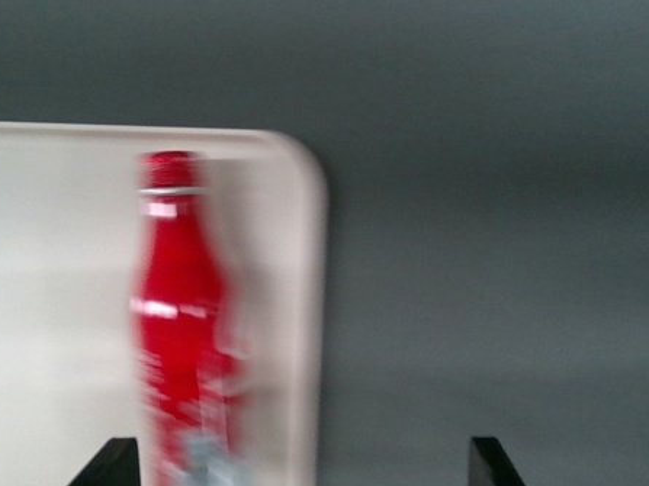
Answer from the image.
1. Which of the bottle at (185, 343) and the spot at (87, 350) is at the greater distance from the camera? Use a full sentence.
Ranking the bottle at (185, 343) and the spot at (87, 350) by depth, the farther comes out as the spot at (87, 350).
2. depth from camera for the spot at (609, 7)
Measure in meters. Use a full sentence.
The distance from the camera to the spot at (609, 7) is 0.282 meters.
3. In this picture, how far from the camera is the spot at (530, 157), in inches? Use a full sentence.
The spot at (530, 157) appears at a camera distance of 11.4 inches.
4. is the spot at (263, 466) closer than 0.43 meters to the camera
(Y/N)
Y
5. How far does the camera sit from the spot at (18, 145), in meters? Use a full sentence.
In camera coordinates, the spot at (18, 145) has a depth of 0.317 meters.
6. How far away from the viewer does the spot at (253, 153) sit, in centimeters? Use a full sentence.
Relative to the camera, the spot at (253, 153) sits at a depth of 30.3 centimeters.
